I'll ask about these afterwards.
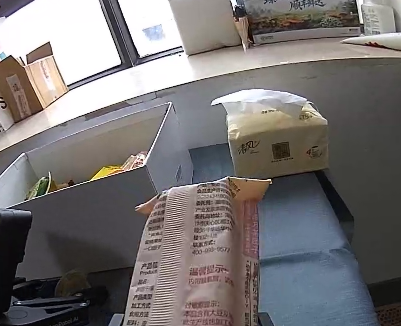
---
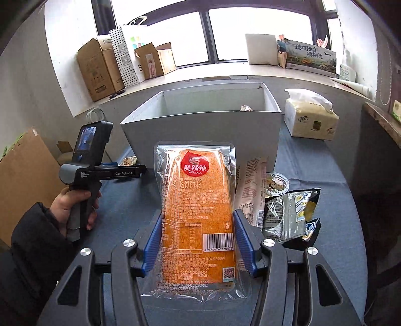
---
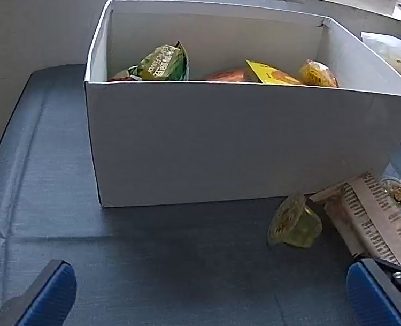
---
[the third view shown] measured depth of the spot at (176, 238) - 261 mm.
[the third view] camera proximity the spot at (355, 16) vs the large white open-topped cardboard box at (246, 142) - The large white open-topped cardboard box at (246, 142).
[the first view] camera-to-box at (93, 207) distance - 297 mm.
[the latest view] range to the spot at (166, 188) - 270 mm.
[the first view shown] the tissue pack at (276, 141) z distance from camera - 401 mm.
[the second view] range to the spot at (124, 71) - 660 mm.
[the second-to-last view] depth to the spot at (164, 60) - 684 mm.
